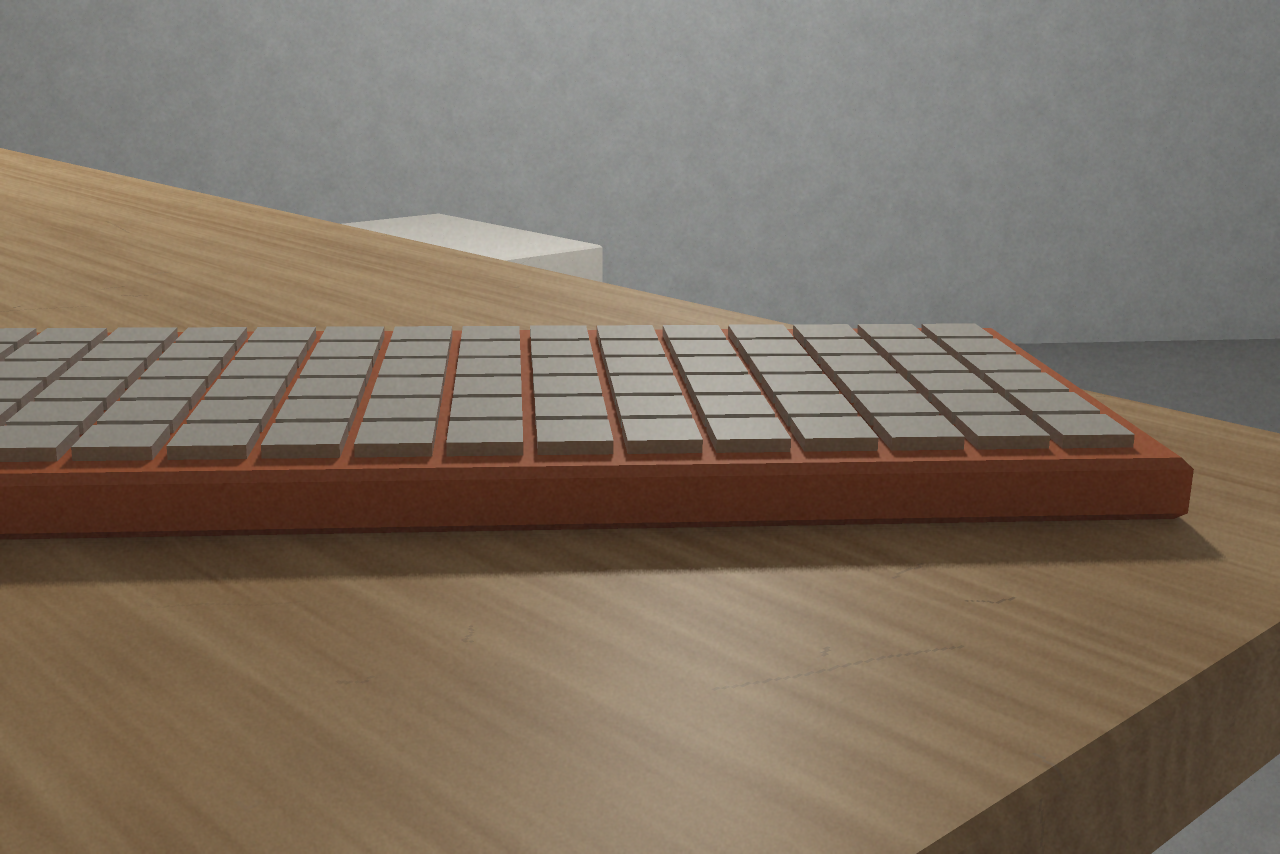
**Question:** Estimate how far the point at (178, 161) lies from the point at (1180, 253) in the physical scene.
**Answer:** approximately 264.0 cm

**Question:** I need to know which of the point at (185, 219) and the keyboard seen at (553, 431) is farther from the camera.
**Answer:** the point at (185, 219)

**Question:** Going by depth from the camera, is the point at (736, 349) the nearer one relative to the point at (178, 161)?
**Answer:** yep

**Question:** Which one is closer to the lens, the point at (231, 416) or the point at (1180, 253), in this image?
**Answer:** the point at (231, 416)

**Question:** how far away is the point at (547, 443) from the camera in this shot
**Answer:** approximately 29.8 cm

**Question:** The point at (37, 250) — depth?
**Answer:** approximately 60.7 cm

**Question:** Estimate how far the point at (37, 250) lies from the keyboard seen at (553, 431) in the physical scene.
**Answer:** approximately 39.3 cm

